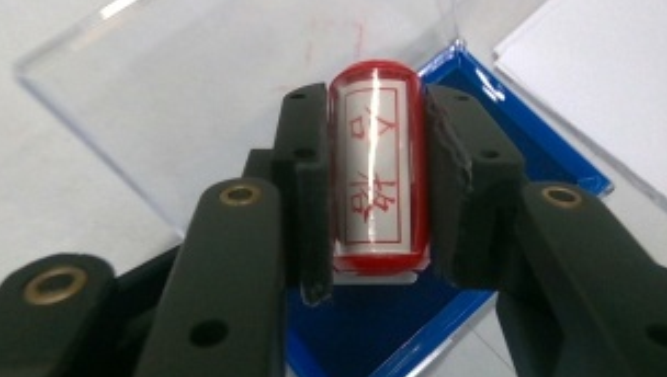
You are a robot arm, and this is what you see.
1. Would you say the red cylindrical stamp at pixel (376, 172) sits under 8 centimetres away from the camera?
Nope.
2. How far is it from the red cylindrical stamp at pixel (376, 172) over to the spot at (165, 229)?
121 millimetres.
